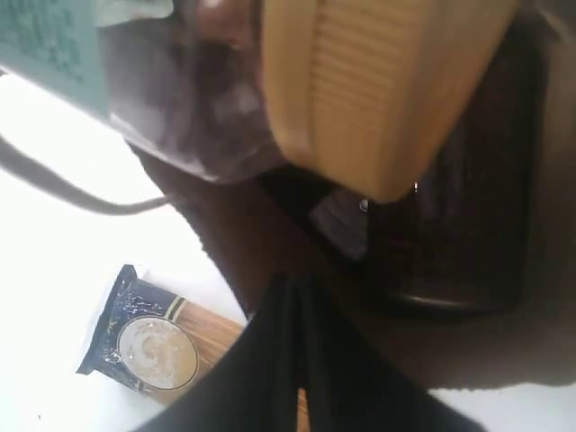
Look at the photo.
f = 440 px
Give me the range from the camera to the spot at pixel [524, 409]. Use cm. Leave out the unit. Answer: 31.9
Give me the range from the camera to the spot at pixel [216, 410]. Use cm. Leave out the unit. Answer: 6.2
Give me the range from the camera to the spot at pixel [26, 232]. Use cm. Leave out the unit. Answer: 44.0
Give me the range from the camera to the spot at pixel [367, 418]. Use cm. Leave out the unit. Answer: 6.2
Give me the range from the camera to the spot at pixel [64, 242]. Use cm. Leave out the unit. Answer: 42.9
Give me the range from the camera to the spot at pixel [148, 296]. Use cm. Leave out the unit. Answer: 38.2
